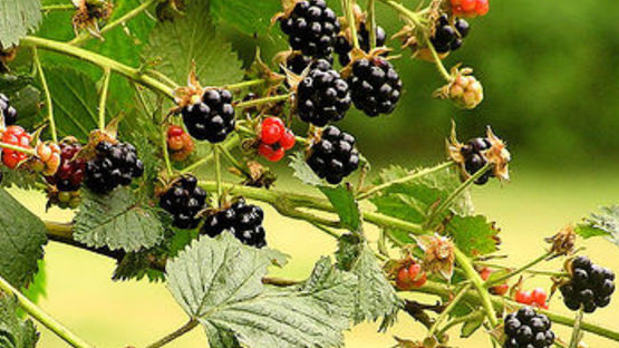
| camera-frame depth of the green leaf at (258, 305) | 0.66 m |
